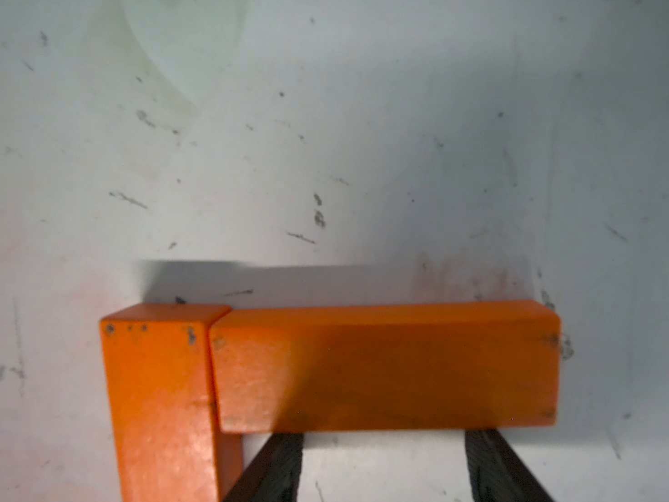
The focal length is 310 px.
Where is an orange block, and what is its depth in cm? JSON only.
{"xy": [457, 364], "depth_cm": 7.7}
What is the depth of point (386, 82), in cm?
8.4
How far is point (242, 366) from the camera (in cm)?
7.9
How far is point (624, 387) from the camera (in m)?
0.093
